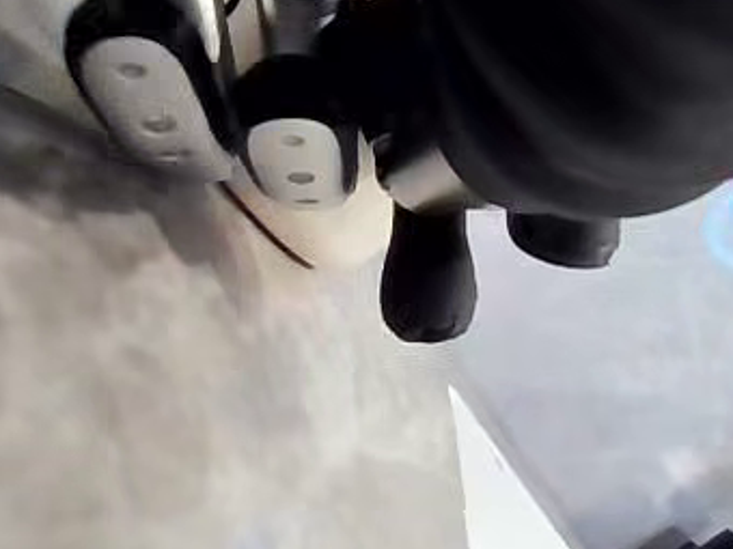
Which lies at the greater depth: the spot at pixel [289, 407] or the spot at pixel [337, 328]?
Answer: The spot at pixel [337, 328] is the more distant one.
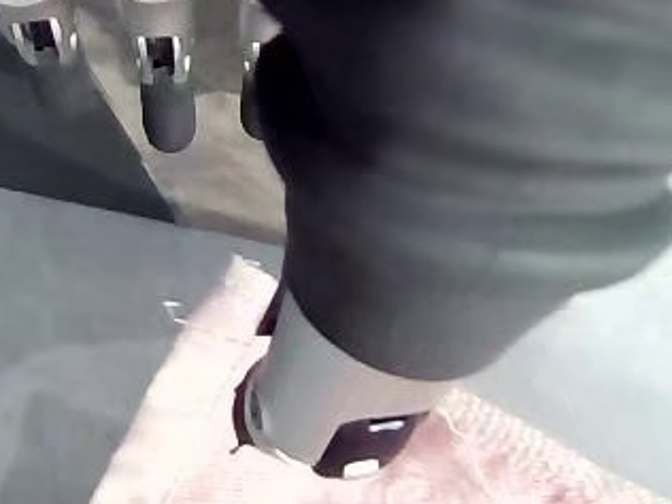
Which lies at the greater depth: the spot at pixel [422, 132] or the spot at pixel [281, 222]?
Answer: The spot at pixel [281, 222] is the more distant one.
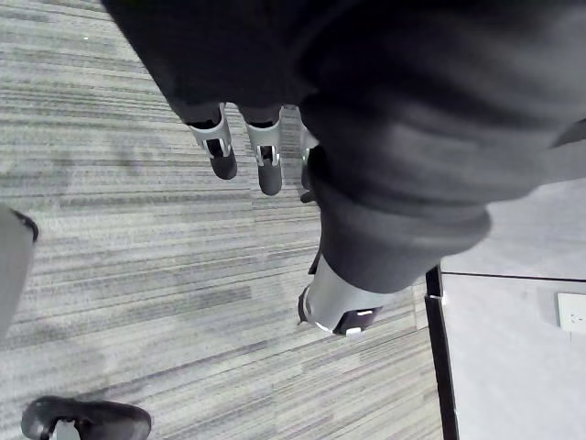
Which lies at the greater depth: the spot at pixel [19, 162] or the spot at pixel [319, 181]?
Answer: The spot at pixel [19, 162] is the more distant one.
